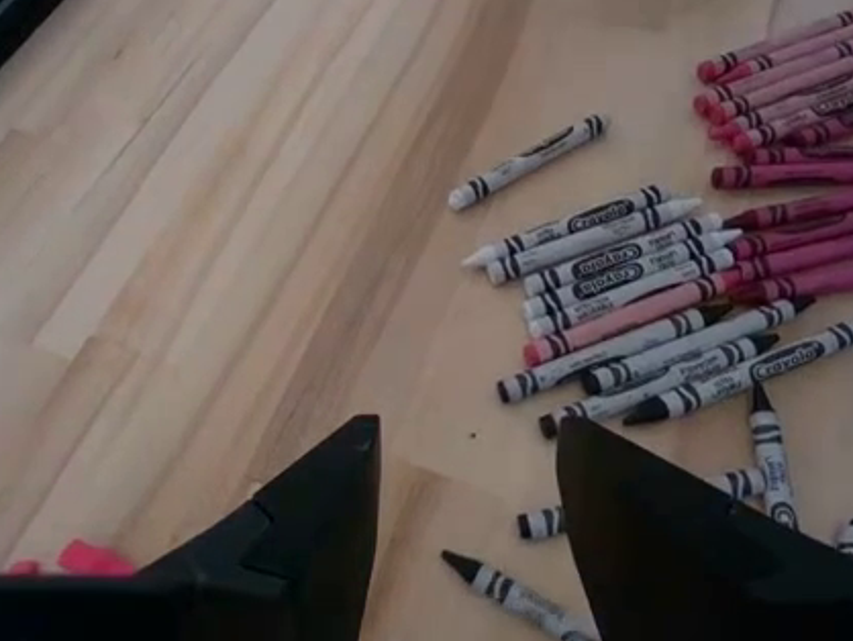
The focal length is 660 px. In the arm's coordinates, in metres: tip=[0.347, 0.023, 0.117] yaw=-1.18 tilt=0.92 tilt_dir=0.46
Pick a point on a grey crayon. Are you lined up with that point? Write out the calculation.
Grey crayon: at (488, 582)
Where the gripper would land, going straight down: (481, 594)
Gap right in the image ≈ 0.002 m
Gap up in the image ≈ 0.003 m
Image right, in the arm's axes = (cos(yaw), sin(yaw)) = (cos(-1.18), sin(-1.18)) = (0.381, -0.925)
Image up, in the arm's axes = (-sin(yaw), cos(yaw)) = (0.925, 0.381)
Move = gap right · image right + gap up · image up = 0.002 · (0.381, -0.925) + 0.003 · (0.925, 0.381) = (0.004, -0.001) m
New position = tip + move = (0.347, 0.023) + (0.004, -0.001) = (0.351, 0.022) m
Distance to move = √(0.004² + (-0.001)²) = 0.004 m
Lined up (within 0.02 m)? 0.004 < 0.02, so yes
